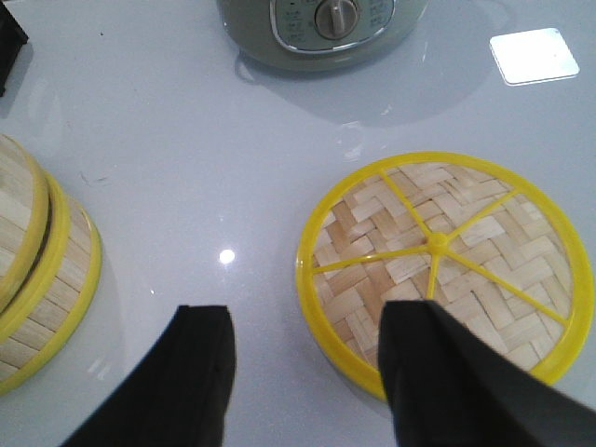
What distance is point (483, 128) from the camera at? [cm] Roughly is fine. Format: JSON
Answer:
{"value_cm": 45}
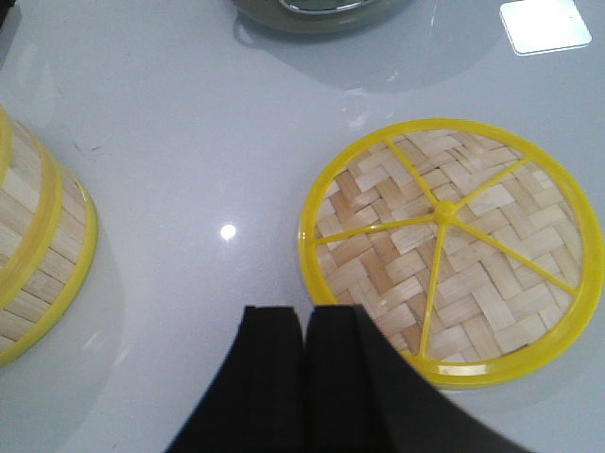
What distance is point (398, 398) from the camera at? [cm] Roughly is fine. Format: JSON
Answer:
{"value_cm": 8}
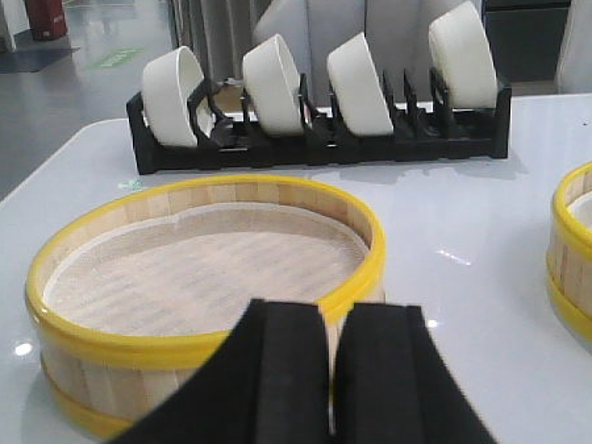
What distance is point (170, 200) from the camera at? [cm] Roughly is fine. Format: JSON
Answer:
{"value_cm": 51}
